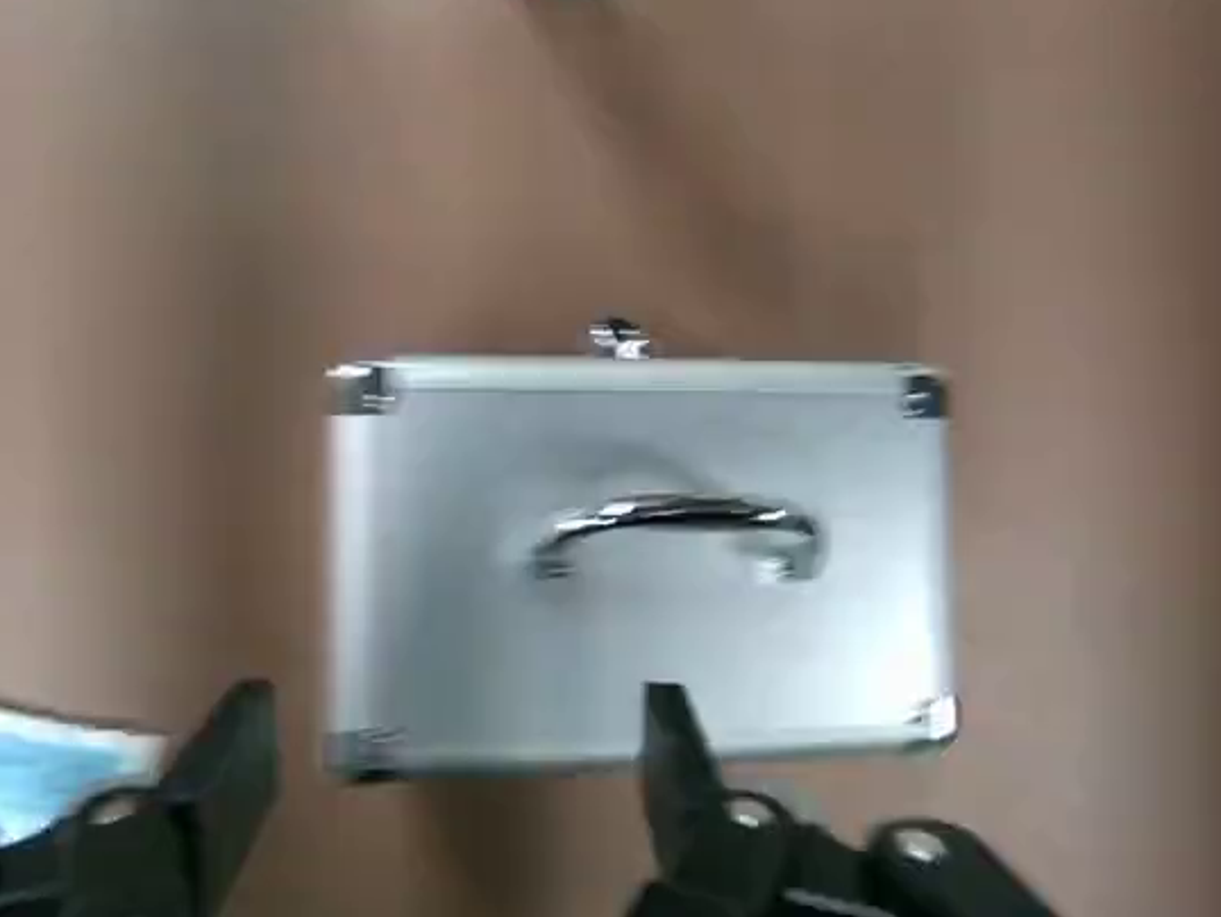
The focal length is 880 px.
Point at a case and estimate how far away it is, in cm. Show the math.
Position in the image: (436, 554)
Edges: (330, 562), (946, 526)
Span in pixels = sqrt((946 - 330)^2 + (562 - 526)^2) = 617 px
Real span ≈ 24.2 cm
Depth = focal length * real span / span in pixels = 880 * 24.2 / 617 = 34.5 cm
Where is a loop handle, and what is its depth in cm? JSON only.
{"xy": [677, 511], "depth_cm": 32.8}
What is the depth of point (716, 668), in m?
0.335
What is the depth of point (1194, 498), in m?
0.548
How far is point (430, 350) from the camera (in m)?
0.483
